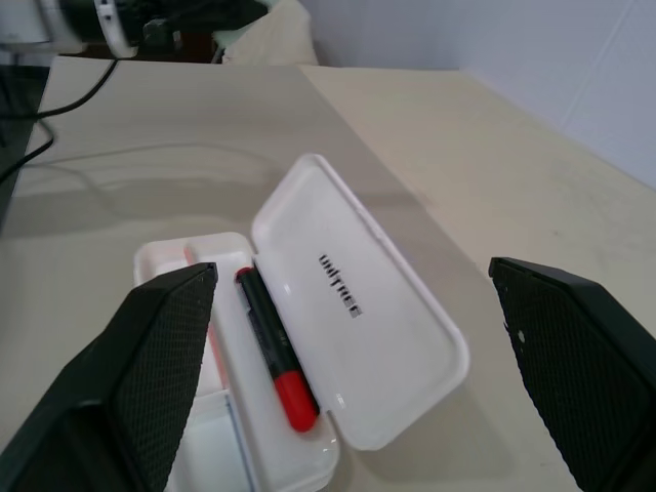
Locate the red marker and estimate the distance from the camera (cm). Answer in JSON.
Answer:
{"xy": [276, 354], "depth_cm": 25.5}

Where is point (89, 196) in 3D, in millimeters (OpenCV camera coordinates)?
(-213, -45, 366)

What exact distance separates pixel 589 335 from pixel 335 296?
19.9 centimetres

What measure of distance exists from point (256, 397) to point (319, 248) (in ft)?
0.342

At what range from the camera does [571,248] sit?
423mm

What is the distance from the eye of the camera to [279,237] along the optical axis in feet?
1.026

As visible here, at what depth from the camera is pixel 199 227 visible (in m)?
0.357

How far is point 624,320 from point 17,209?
41.8 centimetres

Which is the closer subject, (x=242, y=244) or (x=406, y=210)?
(x=242, y=244)

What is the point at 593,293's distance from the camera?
0.237 ft

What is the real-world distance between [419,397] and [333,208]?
0.133 metres

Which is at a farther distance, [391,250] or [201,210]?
[201,210]

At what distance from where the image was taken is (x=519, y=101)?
2.306 ft

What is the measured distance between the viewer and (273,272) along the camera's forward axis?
30.3 cm

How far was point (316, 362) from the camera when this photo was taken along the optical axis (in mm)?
257

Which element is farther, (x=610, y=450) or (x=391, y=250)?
(x=391, y=250)

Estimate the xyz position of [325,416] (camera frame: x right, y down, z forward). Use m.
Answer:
(0.001, 0.102, 0.240)

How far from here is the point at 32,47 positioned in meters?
0.285
